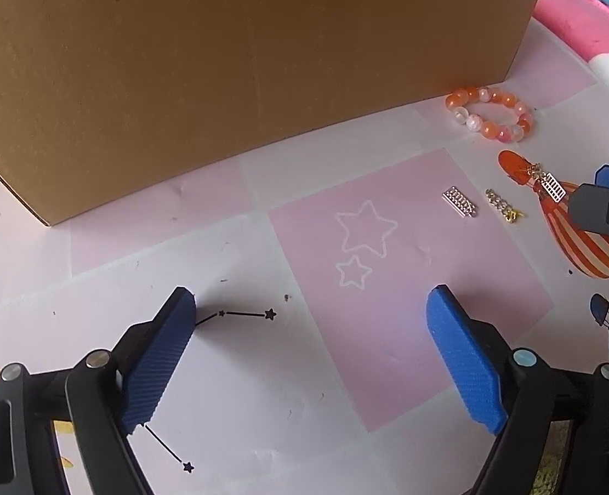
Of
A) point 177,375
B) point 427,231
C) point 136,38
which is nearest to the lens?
point 136,38

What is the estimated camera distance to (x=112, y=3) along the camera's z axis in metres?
0.067

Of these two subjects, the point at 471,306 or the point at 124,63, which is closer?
the point at 124,63

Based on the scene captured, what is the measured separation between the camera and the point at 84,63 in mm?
80

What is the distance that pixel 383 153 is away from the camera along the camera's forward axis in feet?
0.501

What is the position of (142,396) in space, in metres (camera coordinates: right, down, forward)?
(-0.041, 0.039, 0.073)

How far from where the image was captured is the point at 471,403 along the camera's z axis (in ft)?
0.244

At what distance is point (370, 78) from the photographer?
0.455ft

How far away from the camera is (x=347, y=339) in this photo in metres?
0.117

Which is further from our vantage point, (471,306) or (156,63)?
(471,306)

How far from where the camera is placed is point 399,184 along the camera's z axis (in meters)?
0.145

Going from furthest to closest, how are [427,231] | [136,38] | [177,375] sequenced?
1. [427,231]
2. [177,375]
3. [136,38]

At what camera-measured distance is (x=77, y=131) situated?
0.101m

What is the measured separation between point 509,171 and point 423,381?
11.4 centimetres

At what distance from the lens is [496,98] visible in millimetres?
166

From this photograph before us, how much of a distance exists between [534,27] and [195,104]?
319 mm

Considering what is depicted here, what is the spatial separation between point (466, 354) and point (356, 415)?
0.147ft

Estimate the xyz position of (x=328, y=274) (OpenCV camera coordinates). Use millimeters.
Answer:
(9, 10, 128)

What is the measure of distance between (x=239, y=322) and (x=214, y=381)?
2.4 centimetres

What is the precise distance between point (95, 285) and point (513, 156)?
0.215 meters

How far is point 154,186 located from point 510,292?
0.165 metres

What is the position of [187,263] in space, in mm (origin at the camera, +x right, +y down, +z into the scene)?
(-47, 7, 130)
